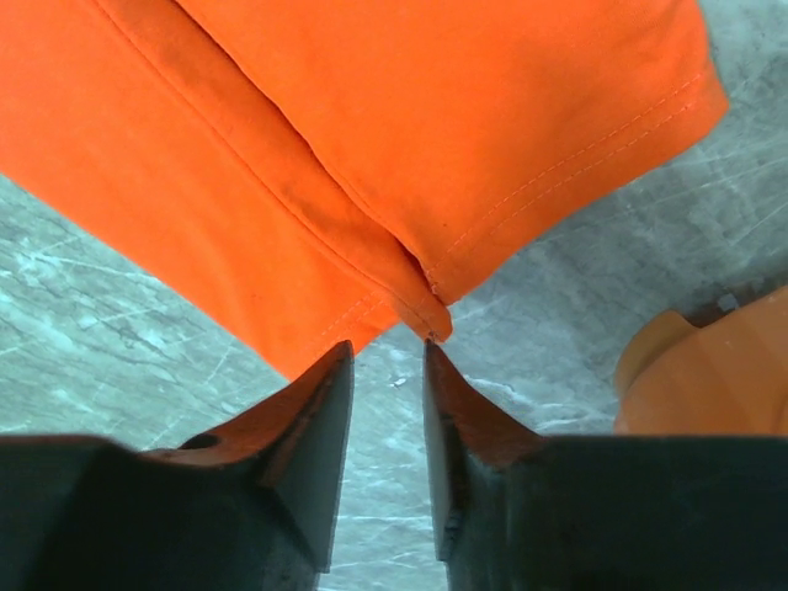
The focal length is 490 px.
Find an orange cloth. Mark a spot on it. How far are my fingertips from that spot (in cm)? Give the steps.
Where the fingertips would meet: at (386, 353), depth ≈ 14.9 cm
Orange cloth: at (324, 169), depth ≈ 16.7 cm
Ahead = object depth - fingertip depth = 16.7 - 14.9 = 1.8 cm
Right of the fingertips ≈ -2.2 cm
Down from the fingertips ≈ -6.1 cm
Distance = √(ahead² + right² + down²) = √(1.8² + (-2.2)² + (-6.1)²) = 6.7 cm
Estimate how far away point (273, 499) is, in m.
0.07
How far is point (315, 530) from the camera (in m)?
0.09
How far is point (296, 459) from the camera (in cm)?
7.6
